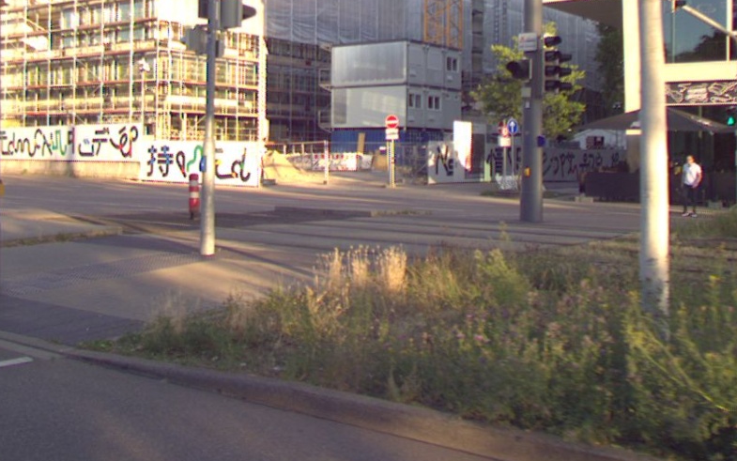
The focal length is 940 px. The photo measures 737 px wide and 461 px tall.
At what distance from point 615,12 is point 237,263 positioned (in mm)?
37473

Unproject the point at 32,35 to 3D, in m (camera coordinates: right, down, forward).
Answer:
(-27.22, -15.24, 72.59)

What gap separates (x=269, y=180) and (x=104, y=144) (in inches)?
387

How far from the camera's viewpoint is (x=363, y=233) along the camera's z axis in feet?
50.3

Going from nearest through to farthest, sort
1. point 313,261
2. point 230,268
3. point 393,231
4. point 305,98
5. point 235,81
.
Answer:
point 230,268 → point 313,261 → point 393,231 → point 235,81 → point 305,98

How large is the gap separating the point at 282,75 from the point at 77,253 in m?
63.3

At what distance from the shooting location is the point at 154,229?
15.3 m

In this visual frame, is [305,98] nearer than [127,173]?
No

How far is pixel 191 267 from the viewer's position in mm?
10321

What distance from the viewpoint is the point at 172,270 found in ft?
32.9

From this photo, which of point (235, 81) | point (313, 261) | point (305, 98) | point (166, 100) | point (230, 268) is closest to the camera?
point (230, 268)

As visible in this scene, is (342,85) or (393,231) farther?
(342,85)

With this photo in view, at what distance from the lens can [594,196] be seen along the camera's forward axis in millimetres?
35079

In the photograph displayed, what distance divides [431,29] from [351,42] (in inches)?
343

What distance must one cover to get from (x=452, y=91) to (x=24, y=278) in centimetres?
5793

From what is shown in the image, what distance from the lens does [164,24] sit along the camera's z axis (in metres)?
61.8

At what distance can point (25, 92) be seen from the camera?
6883cm

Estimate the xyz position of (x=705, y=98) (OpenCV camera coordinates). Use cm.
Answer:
(1334, -521, 3847)

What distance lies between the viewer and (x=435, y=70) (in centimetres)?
6387

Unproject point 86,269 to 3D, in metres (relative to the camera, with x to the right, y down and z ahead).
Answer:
(-3.06, 0.42, 10.01)

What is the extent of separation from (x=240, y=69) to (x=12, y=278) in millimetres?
61247

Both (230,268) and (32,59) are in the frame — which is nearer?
(230,268)

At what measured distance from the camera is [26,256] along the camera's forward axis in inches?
442
